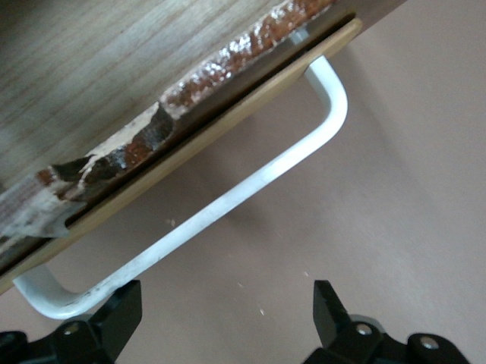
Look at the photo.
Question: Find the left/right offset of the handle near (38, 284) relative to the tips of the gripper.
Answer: Left by 8.9 cm.

